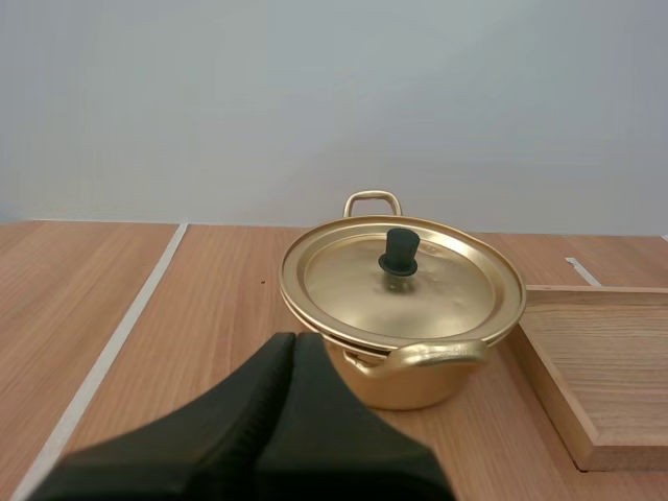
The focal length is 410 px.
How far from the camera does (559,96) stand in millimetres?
427

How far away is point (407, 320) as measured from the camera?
9.63 inches

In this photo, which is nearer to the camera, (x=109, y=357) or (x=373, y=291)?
(x=373, y=291)

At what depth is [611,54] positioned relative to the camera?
408mm

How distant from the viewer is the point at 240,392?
0.262 feet

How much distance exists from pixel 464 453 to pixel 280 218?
1.064ft

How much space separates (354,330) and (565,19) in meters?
0.37

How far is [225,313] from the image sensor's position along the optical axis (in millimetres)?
352

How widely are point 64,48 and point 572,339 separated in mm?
526

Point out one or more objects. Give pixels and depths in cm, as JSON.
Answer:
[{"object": "pot", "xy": [407, 382], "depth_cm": 23.8}, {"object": "lid", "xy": [344, 283], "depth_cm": 27.5}]

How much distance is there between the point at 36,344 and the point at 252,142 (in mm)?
267

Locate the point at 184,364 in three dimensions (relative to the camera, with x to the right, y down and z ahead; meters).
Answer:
(-0.114, 0.089, 0.300)

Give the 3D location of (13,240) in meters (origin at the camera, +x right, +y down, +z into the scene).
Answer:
(-0.355, -0.005, 0.439)

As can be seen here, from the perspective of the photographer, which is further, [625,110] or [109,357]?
[625,110]

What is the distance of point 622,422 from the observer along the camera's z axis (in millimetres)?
264

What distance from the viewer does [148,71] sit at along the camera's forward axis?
0.40 m

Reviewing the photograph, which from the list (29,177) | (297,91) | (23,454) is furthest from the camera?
(29,177)

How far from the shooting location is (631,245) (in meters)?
0.50
